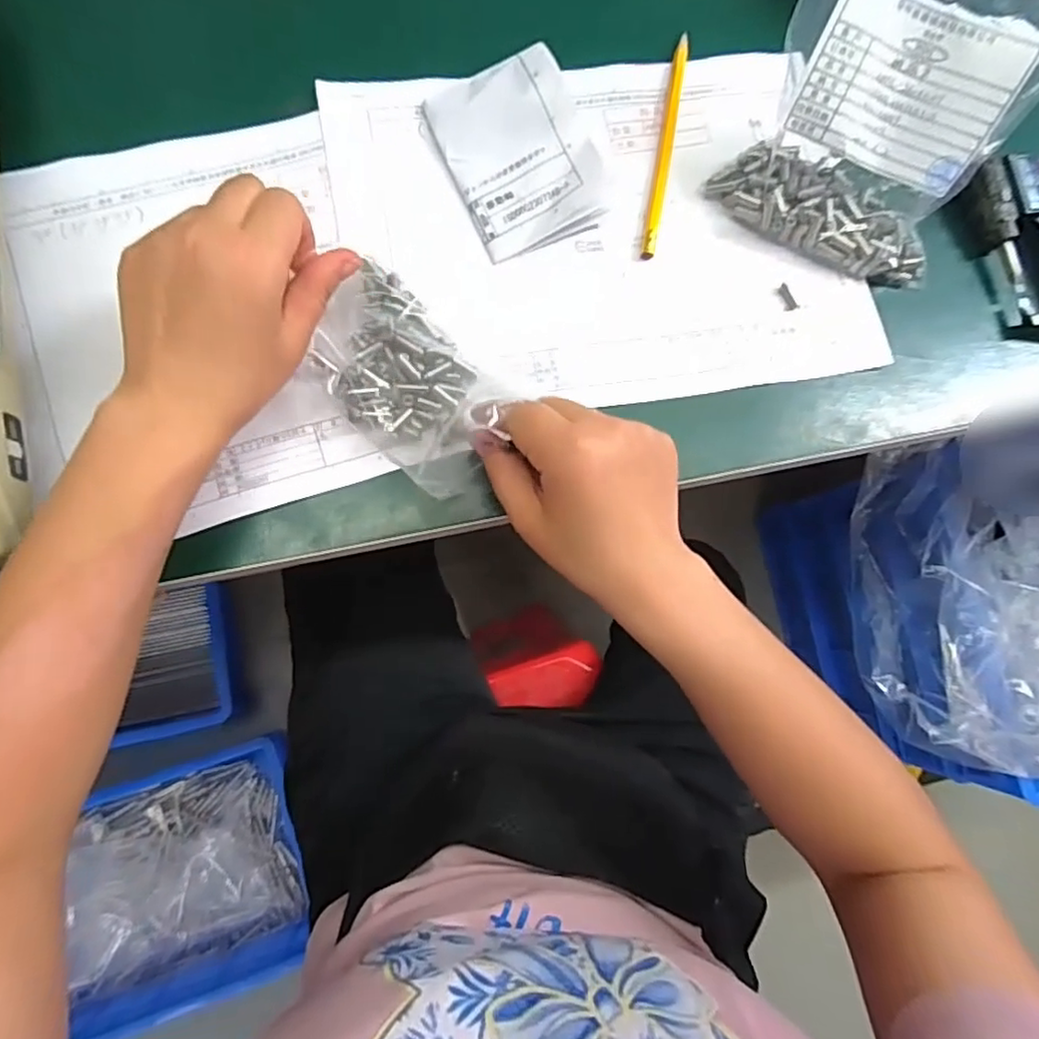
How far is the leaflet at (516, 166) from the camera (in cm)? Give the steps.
Opposite edges: (483, 70), (566, 238)
Physical size parallel to the image plane ≈ 10.4 cm
Apparent size = √((566 − 483)² + (238 − 70)²) = 187 px
Focal length ≈ 630 px
Distance from the camera = focal length × physical size / apparent size = 630 × 10.4 / 187 = 35.0 cm
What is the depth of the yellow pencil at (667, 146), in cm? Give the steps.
Opposite edges: (685, 33), (645, 260)
Physical size parallel to the image plane ≈ 13.7 cm
Apparent size = √((685 − 645)² + (260 − 33)²) = 230 px
Distance from the camera = focal length × physical size / apparent size = 630 × 13.7 / 230 = 37.5 cm
